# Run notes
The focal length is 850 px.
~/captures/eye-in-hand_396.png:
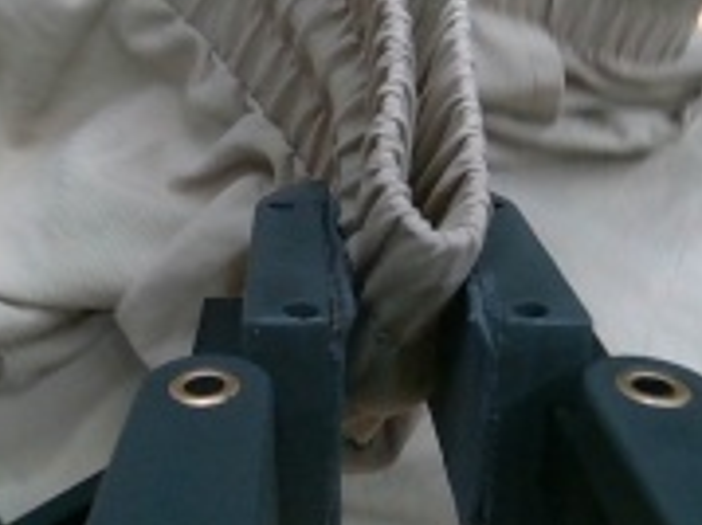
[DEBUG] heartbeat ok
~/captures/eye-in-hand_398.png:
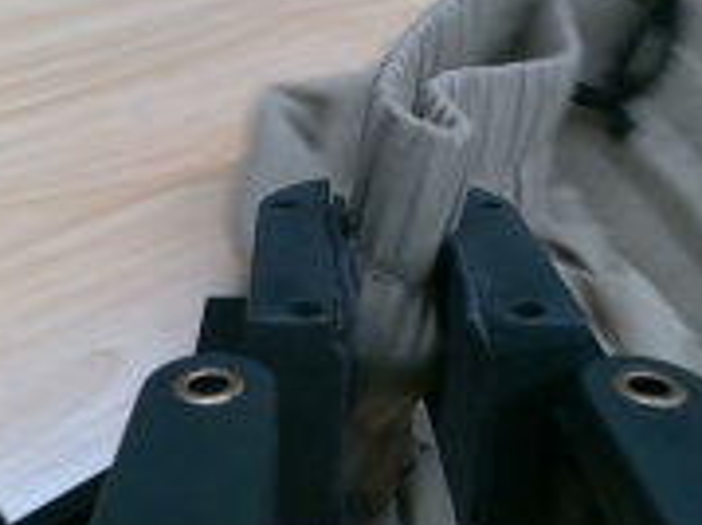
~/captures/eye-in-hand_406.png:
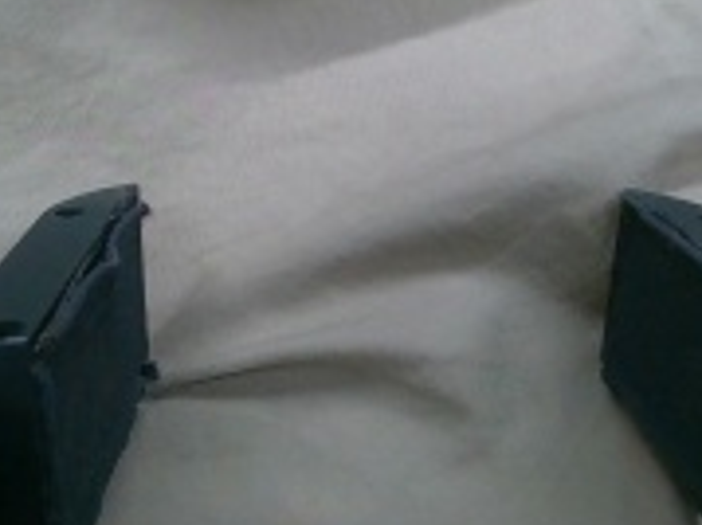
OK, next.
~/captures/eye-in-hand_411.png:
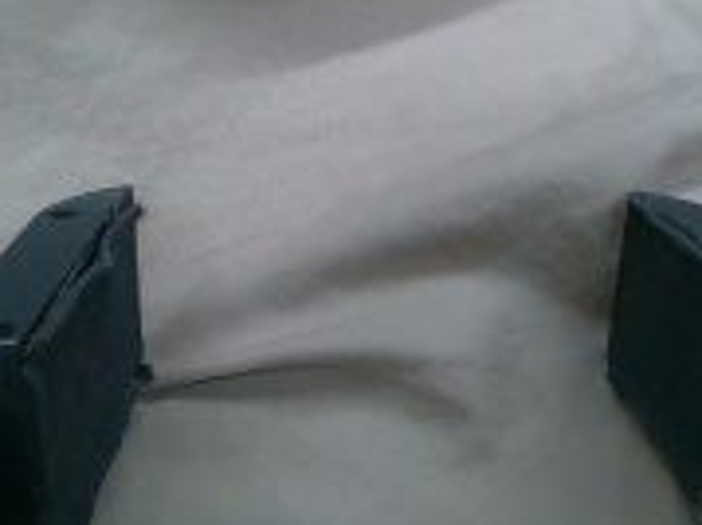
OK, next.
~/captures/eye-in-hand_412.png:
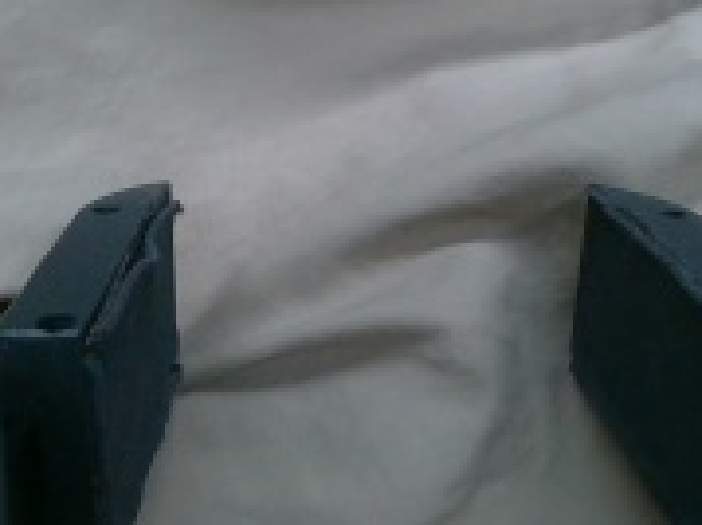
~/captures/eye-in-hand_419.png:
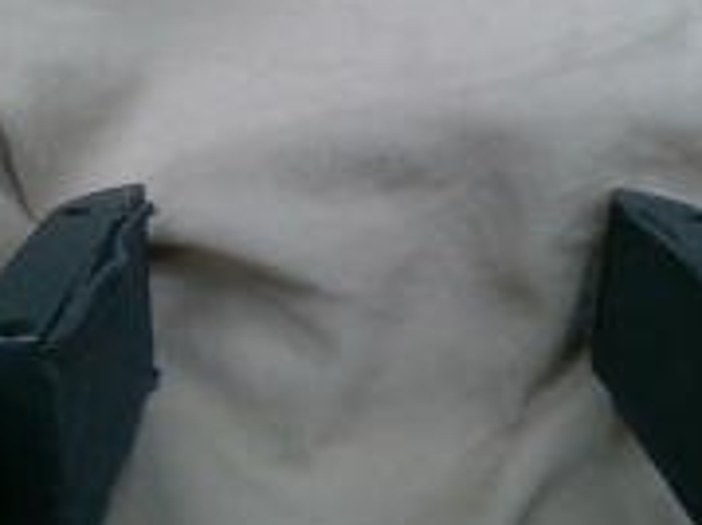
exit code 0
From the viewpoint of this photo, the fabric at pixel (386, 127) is 10 cm away.
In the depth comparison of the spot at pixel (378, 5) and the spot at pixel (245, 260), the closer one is the spot at pixel (245, 260).
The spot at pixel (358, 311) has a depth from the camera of 10 cm.
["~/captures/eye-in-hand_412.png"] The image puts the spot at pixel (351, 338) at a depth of 10 cm.
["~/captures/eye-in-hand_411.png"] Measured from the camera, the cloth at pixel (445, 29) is 12 cm away.
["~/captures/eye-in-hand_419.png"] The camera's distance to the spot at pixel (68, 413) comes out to 7 cm.
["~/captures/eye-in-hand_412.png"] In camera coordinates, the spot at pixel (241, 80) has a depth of 12 cm.
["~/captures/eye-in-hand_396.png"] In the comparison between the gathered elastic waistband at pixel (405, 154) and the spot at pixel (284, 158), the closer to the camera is the gathered elastic waistband at pixel (405, 154).
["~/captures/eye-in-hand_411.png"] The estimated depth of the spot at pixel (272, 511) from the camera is 9 cm.
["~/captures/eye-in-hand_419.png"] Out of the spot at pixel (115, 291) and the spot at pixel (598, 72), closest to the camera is the spot at pixel (115, 291).
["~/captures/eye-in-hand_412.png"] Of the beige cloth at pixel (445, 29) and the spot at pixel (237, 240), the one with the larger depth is the beige cloth at pixel (445, 29).
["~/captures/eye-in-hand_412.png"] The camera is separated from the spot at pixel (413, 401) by 9 cm.
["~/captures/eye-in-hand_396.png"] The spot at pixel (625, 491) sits 7 cm from the camera.
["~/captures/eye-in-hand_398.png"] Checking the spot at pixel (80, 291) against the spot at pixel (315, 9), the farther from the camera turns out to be the spot at pixel (315, 9).
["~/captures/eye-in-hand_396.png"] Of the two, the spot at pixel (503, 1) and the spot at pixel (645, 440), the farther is the spot at pixel (503, 1).
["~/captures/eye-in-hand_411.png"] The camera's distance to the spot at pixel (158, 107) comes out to 11 cm.
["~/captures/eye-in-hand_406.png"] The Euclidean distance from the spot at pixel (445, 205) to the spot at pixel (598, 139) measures 2 cm.
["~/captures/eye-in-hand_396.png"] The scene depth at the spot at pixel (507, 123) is 20 cm.
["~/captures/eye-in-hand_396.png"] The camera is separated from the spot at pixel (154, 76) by 18 cm.
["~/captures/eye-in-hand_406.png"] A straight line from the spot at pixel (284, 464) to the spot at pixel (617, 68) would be 7 cm long.
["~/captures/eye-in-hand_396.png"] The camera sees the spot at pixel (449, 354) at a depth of 9 cm.
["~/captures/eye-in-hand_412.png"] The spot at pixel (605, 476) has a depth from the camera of 9 cm.
